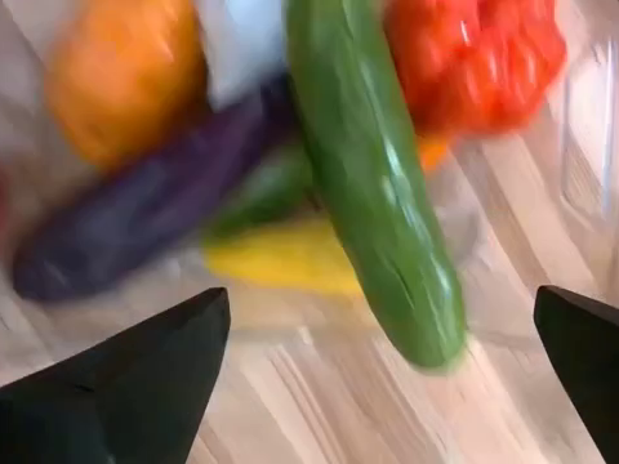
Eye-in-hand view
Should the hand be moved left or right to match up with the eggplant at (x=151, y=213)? left
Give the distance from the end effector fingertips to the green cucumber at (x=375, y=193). 2.0 inches
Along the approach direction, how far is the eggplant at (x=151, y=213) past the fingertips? 2.4 inches
